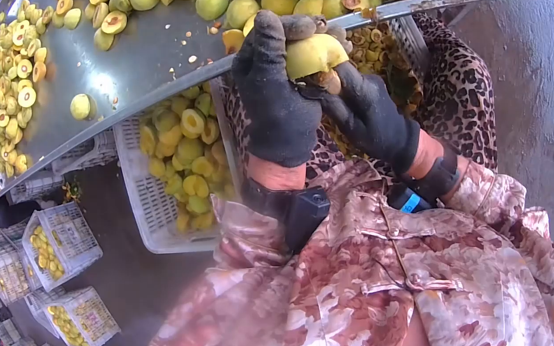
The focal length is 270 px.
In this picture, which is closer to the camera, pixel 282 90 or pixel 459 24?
pixel 282 90

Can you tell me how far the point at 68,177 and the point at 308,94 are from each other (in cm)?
139.9

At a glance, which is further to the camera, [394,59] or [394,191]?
[394,59]

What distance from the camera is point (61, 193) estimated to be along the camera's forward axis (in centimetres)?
113.7

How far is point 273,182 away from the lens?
0.895 feet

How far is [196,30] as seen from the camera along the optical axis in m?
0.44

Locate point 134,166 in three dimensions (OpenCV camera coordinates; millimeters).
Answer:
(-411, -13, 714)

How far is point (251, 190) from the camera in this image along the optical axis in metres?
0.28

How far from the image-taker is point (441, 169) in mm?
266

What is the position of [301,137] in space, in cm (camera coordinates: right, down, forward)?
(2.3, -3.3, 25.2)

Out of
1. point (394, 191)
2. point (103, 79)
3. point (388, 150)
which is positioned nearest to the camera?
point (388, 150)

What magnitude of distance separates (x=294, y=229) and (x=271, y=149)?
0.09m

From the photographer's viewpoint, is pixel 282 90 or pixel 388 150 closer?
pixel 282 90

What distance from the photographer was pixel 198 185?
2.392 feet

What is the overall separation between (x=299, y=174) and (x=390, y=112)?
116mm

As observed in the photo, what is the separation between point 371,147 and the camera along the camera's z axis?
0.27 m

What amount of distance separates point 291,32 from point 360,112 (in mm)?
105

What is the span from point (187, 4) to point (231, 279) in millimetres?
489

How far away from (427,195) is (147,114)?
28.87 inches

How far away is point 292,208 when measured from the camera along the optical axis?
0.27 m

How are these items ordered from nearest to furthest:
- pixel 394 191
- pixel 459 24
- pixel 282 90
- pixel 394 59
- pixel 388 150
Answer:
pixel 282 90, pixel 388 150, pixel 394 191, pixel 394 59, pixel 459 24

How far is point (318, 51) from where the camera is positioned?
8.18 inches

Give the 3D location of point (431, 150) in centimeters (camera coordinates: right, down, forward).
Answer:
(17.5, -2.2, 27.2)
